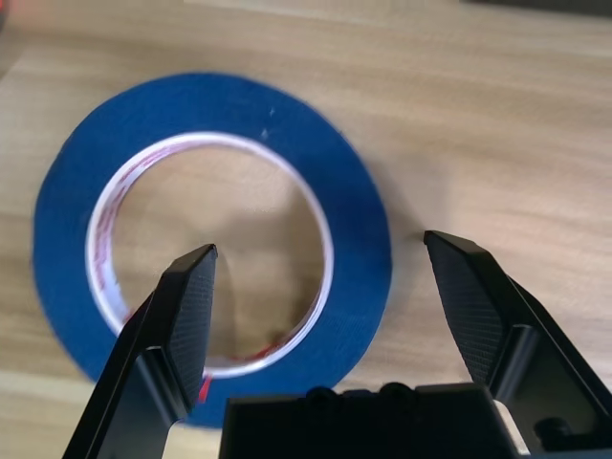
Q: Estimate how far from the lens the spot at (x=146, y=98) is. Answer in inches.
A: 5.9
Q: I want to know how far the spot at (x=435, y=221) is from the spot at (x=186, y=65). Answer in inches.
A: 4.6
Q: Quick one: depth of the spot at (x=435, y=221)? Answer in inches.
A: 5.9
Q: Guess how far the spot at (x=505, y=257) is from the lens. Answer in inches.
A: 5.8
